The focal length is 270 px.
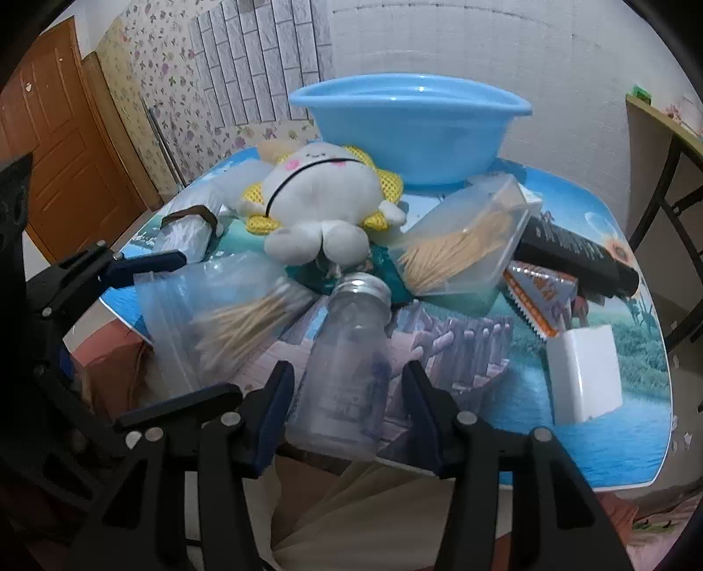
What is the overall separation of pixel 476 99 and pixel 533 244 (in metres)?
0.255

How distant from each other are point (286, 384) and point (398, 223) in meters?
0.117

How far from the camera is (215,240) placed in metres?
0.224

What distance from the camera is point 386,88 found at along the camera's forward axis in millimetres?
298

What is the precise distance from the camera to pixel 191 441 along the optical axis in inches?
2.52

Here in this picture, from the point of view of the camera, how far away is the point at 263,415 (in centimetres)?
7.9

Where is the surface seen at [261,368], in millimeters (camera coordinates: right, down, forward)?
(-48, 40, 139)

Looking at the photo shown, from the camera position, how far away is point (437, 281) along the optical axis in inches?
5.70

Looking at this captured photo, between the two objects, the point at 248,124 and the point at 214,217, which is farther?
the point at 248,124

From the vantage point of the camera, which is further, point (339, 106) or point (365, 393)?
point (339, 106)

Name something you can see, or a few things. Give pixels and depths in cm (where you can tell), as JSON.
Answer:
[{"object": "metal cap", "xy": [362, 286], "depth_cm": 13.6}, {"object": "table", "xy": [637, 352]}, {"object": "black tube", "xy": [576, 255], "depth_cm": 13.0}, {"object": "blue plastic basin", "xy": [413, 132], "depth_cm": 17.5}, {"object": "white plush toy", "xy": [321, 202], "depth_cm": 15.2}, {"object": "white charger block", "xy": [585, 374]}]

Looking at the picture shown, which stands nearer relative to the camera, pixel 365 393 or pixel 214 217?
pixel 365 393

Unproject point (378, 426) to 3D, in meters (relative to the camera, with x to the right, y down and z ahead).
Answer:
(0.013, 0.056, 0.106)

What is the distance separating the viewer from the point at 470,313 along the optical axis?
0.145 meters

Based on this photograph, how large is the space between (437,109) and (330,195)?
9.6 centimetres

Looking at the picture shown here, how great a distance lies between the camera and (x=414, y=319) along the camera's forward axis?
0.485 feet

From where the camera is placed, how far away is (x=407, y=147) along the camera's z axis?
191mm

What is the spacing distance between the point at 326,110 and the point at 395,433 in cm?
23.4
